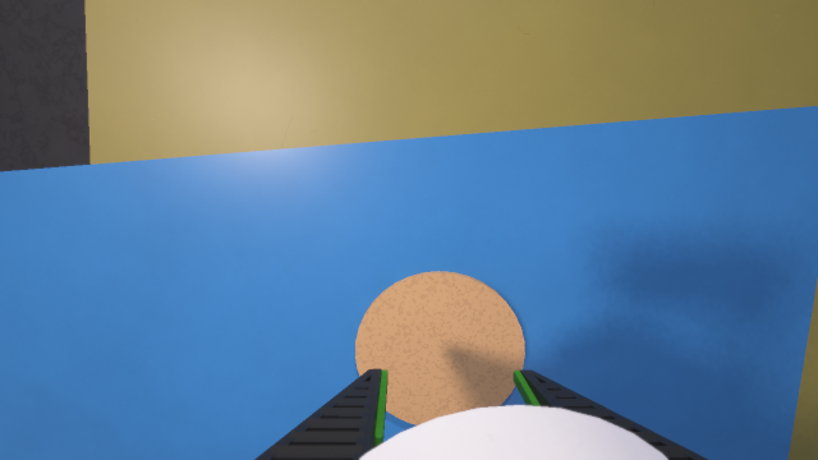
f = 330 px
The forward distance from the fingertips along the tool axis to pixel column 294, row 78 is 5.6 centimeters.
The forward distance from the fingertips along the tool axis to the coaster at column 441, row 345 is 5.2 centimeters.
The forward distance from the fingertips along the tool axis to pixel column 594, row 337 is 5.2 centimeters.
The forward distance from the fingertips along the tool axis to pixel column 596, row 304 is 5.2 centimeters.
